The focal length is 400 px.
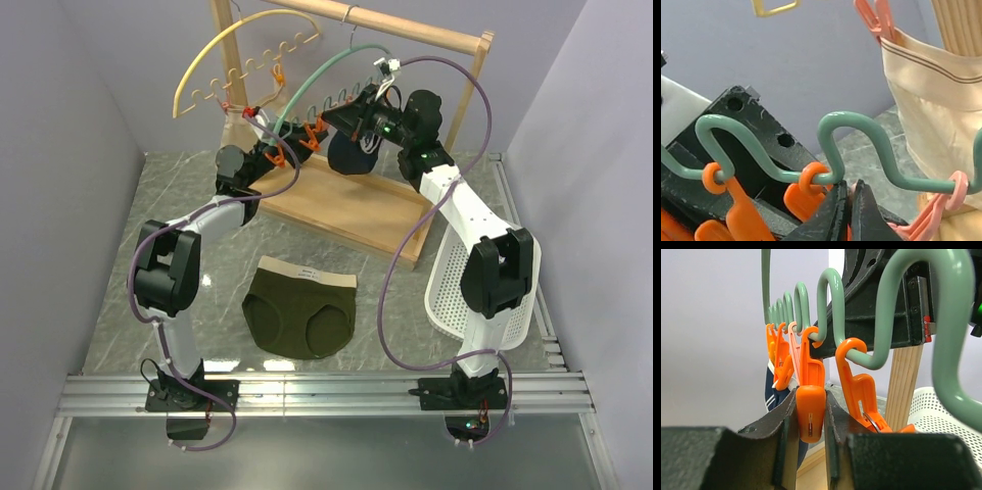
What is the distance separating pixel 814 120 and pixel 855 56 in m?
0.149

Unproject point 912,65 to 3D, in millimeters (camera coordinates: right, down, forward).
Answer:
(81, -49, 355)

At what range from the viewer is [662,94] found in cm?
21.4

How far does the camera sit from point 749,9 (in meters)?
0.689

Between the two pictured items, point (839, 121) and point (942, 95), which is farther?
point (942, 95)

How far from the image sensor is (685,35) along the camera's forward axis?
0.679 m

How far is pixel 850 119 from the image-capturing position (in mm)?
139

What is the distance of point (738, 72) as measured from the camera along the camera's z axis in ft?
2.391

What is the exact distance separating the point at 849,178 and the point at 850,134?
123 mm

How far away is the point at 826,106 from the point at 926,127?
42.8cm

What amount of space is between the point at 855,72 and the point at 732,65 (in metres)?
0.232

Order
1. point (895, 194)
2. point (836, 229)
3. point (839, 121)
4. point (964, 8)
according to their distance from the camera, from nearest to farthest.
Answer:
point (836, 229) → point (839, 121) → point (964, 8) → point (895, 194)

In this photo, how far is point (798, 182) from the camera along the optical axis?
16.7 cm

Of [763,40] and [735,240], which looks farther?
[763,40]

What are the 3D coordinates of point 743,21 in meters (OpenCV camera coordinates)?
(-0.129, -0.163, 0.696)

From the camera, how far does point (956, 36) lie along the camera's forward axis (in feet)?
1.209

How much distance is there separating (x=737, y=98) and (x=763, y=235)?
0.073 meters

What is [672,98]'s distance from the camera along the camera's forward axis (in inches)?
8.52

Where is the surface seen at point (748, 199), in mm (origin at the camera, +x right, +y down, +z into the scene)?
(-31, 34, 177)

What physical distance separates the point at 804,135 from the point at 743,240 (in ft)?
2.125

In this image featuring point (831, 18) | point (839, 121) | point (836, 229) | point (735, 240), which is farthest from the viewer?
point (831, 18)

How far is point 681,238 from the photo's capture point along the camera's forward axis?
20.7cm

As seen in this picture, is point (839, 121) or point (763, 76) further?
point (763, 76)
